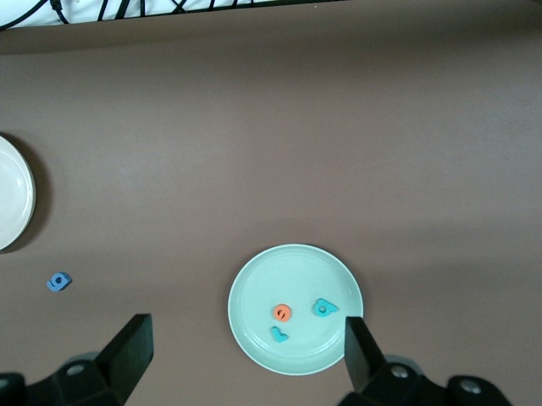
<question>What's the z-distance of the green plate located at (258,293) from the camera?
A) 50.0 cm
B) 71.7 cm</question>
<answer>A</answer>
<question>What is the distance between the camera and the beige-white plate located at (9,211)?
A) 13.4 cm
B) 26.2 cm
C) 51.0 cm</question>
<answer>C</answer>
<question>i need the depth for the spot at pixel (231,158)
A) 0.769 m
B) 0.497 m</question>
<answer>B</answer>
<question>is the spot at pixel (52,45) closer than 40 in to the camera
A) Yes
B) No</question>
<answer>A</answer>
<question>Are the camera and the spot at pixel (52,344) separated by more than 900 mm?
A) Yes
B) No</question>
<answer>B</answer>
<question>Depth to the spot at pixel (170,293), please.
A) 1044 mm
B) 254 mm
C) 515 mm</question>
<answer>C</answer>
